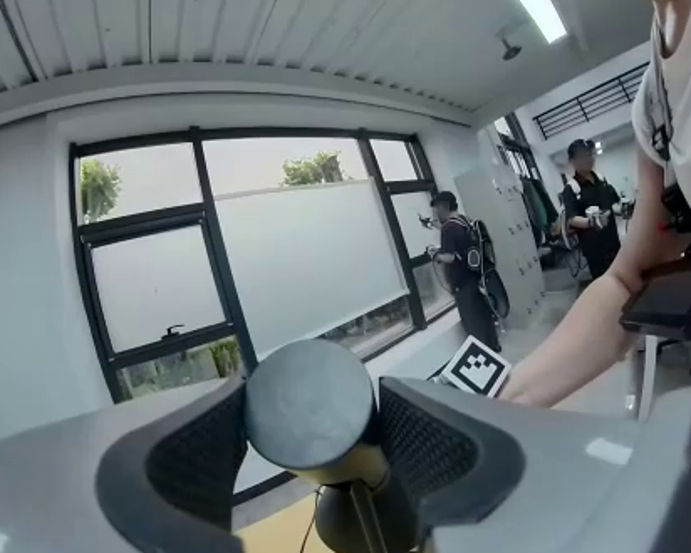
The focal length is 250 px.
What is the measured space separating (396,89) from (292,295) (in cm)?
241.8

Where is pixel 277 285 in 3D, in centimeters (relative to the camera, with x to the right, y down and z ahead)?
(-51.0, 7.4, 186.2)

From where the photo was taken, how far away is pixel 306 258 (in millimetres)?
2017

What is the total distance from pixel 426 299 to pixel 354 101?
7.225ft

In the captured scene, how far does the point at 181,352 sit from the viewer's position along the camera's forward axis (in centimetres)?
150.5

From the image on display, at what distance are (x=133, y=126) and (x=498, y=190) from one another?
134.97 inches

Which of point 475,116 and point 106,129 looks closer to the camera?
point 106,129

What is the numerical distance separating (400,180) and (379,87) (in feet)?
3.44

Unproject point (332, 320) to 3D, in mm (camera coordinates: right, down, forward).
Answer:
(-102, 375, 2115)

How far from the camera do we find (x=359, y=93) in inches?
79.04

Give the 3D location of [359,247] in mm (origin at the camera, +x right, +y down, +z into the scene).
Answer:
(134, -272, 2341)

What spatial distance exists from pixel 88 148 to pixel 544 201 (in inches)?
206.06

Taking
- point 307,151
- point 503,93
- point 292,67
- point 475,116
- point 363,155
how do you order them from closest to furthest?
point 292,67 < point 307,151 < point 363,155 < point 503,93 < point 475,116

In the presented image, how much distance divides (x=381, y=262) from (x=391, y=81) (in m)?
1.89

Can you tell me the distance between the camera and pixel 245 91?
149.6 centimetres

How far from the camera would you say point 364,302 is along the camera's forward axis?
2.32m

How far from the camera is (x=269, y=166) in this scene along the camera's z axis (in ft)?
6.33

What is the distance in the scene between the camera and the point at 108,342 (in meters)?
1.15

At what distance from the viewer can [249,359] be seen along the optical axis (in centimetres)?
164.8

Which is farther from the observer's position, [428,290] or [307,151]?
[428,290]

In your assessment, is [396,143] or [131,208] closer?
[131,208]

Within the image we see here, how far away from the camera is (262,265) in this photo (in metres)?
1.80

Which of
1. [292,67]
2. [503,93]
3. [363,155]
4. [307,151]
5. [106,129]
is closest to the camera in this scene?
[106,129]
